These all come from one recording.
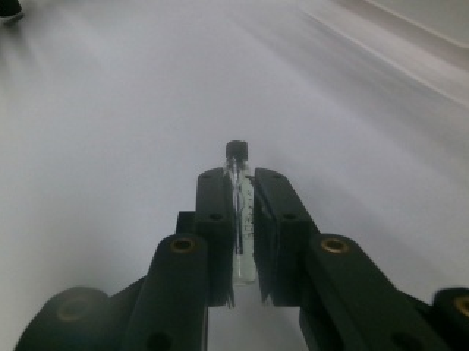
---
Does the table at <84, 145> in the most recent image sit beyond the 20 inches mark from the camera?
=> No
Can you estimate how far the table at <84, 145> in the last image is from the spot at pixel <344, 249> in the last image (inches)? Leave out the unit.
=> 6.8
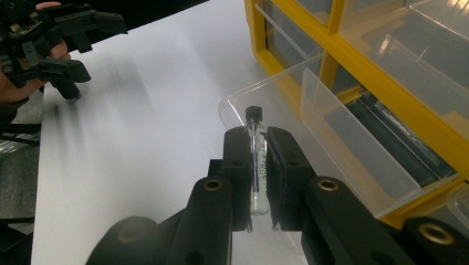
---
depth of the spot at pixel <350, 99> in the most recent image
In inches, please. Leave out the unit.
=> 10.3
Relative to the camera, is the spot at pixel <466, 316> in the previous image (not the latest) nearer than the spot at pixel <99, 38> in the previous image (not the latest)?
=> Yes
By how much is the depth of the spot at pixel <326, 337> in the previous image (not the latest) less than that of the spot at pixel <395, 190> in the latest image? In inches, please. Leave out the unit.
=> 3.4
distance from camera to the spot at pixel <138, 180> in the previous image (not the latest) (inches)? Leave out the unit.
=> 6.6
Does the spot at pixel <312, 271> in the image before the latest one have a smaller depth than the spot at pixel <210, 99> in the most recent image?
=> Yes
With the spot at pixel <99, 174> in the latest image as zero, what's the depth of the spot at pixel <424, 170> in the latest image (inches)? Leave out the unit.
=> -2.8
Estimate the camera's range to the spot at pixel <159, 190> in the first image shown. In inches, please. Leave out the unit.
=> 6.4
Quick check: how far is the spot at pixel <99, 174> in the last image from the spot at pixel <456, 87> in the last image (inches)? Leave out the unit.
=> 13.0
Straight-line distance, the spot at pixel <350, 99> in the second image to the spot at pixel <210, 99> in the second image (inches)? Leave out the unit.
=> 6.7
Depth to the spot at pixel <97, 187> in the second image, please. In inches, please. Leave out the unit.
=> 11.0
